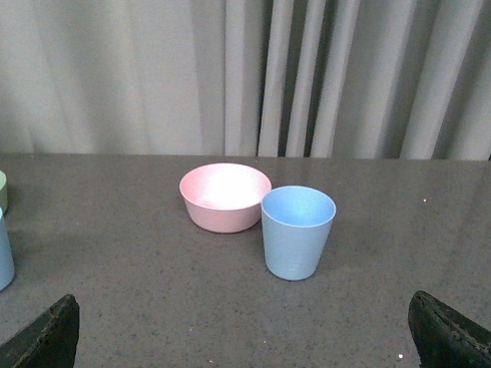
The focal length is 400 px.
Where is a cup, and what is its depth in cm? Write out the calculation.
Position in the image: (300, 214)
Opposite edges: (298, 186), (298, 279)
Size in pixels = 279 − 186 = 93 px
True size ≈ 10.3 cm
Depth = focal length × true size ÷ size in pixels = 400 × 10.3 ÷ 93 = 44.3 cm
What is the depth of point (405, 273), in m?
0.45
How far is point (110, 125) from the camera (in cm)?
71.9
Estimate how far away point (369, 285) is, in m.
0.43
